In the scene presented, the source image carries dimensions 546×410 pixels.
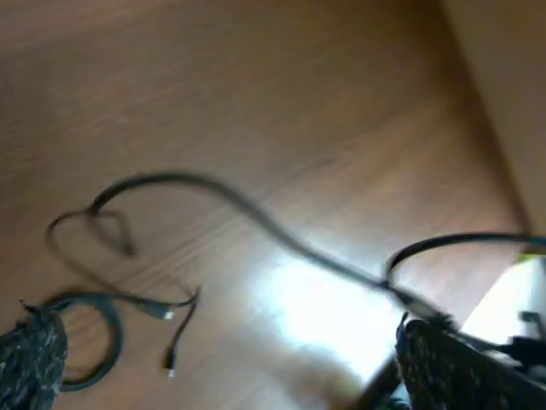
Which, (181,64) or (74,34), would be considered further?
(181,64)

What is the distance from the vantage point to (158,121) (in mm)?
405

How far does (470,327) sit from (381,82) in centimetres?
45.4

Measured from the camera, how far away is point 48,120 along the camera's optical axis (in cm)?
34.5

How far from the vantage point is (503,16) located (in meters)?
0.675

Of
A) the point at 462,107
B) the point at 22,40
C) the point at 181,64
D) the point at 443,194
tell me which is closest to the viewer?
the point at 22,40

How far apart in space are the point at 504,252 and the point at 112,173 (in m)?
0.743

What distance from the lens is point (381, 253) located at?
1.897 ft

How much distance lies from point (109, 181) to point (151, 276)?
0.360 feet

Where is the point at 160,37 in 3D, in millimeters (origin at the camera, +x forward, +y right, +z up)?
(415, -130, 194)

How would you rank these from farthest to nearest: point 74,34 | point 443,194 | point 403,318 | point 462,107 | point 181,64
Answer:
point 462,107
point 443,194
point 403,318
point 181,64
point 74,34

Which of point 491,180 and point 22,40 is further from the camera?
point 491,180

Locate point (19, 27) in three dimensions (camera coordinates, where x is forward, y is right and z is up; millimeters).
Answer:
(337, -247, 173)

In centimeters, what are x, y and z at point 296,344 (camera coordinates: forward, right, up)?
(48.1, 2.9, -18.0)

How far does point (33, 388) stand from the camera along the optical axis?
3.05 inches

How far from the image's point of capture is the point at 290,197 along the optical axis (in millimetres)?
494

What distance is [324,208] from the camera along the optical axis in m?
0.524

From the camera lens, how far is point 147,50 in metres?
0.405

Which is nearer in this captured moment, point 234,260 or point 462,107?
point 234,260

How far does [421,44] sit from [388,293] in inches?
17.22

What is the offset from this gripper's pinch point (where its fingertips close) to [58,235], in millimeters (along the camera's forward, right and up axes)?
(247, -200, 4)

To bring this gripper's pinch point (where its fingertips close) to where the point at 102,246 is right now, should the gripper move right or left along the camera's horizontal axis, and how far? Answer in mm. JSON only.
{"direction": "left", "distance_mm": 165}

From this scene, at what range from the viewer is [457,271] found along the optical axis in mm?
676

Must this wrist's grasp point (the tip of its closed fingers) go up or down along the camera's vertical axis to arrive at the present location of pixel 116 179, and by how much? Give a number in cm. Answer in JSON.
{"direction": "up", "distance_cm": 6.1}

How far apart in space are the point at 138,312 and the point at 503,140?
0.768m

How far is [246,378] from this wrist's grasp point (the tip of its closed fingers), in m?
0.386

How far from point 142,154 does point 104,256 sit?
0.116 meters
